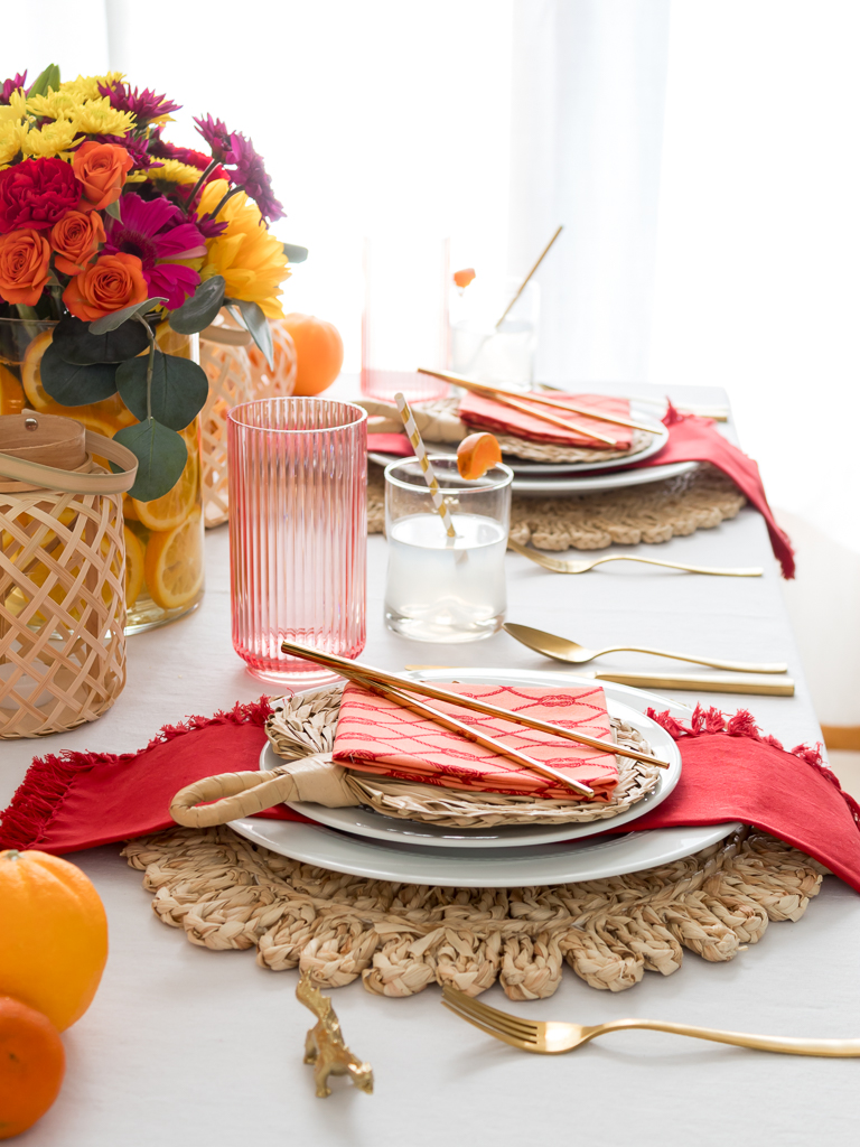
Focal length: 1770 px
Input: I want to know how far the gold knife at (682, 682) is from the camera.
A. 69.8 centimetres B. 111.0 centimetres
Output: B
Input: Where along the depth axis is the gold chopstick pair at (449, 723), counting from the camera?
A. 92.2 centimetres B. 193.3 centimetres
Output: A
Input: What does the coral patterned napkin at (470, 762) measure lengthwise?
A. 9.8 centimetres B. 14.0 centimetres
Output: B
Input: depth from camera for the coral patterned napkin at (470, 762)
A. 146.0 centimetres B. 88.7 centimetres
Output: B
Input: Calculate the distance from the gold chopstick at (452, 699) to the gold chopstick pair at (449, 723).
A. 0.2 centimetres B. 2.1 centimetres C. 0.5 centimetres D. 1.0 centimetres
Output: B
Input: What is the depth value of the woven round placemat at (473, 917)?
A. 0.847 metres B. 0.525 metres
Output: A
